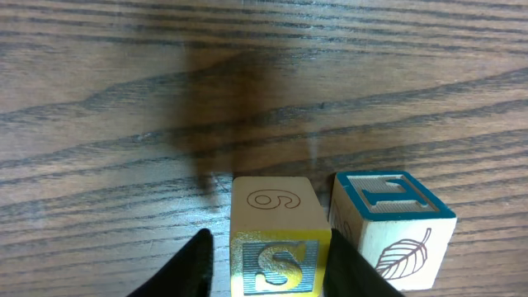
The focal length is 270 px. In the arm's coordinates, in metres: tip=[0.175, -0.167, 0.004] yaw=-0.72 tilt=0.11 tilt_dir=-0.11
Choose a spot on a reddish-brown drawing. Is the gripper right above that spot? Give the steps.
Reddish-brown drawing: at (265, 199)
Spot straight below the gripper: (262, 243)
Offset right in the image ≈ 0.001 m
Offset up in the image ≈ 0.019 m
Image right, in the arm's axes = (cos(yaw), sin(yaw)) = (cos(-0.72), sin(-0.72)) = (0.752, -0.659)
Image up, in the arm's axes = (-sin(yaw), cos(yaw)) = (0.659, 0.752)
Move = offset right × image right + offset up × image up = 0.001 × (0.752, -0.659) + 0.019 × (0.659, 0.752) = (0.013, 0.014) m
Goal = tip + move = (0.175, -0.167) + (0.013, 0.014) = (0.188, -0.153) m
Length of the move = √(0.013² + 0.014²) = 0.019 m
Lined up (within 0.02 m)? 0.019 < 0.02, so yes
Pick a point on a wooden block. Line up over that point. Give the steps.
Wooden block: at (281, 231)
Spot straight below the gripper: (262, 243)
Offset right in the image ≈ 0.004 m
Offset up in the image ≈ 0.018 m
Image right, in the arm's axes = (cos(yaw), sin(yaw)) = (cos(-0.72), sin(-0.72)) = (0.752, -0.659)
Image up, in the arm's axes = (-sin(yaw), cos(yaw)) = (0.659, 0.752)
Move = offset right × image right + offset up × image up = 0.004 × (0.752, -0.659) + 0.018 × (0.659, 0.752) = (0.015, 0.011) m
Goal = tip + move = (0.175, -0.167) + (0.015, 0.011) = (0.190, -0.156) m
Length of the move = √(0.015² + 0.011²) = 0.019 m
Lined up to begin with (within 0.02 m)? 0.019 < 0.02, so yes
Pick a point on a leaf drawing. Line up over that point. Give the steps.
Leaf drawing: at (402, 259)
Spot straight below the gripper: (262, 243)
Offset right in the image ≈ 0.042 m
Offset up in the image ≈ 0.005 m, after correcting for the viewing angle (in raw pixels, the point is below the landing spot)
Image right, in the arm's axes = (cos(yaw), sin(yaw)) = (cos(-0.72), sin(-0.72)) = (0.752, -0.659)
Image up, in the arm's axes = (-sin(yaw), cos(yaw)) = (0.659, 0.752)
Move = offset right × image right + offset up × image up = 0.042 × (0.752, -0.659) + 0.005 × (0.659, 0.752) = (0.035, -0.024) m
Goal = tip + move = (0.175, -0.167) + (0.035, -0.024) = (0.210, -0.191) m
Length of the move = √(0.035² + (-0.024)²) = 0.042 m
Lined up to begin with (within 0.02 m)? 0.042 ≥ 0.02, so no
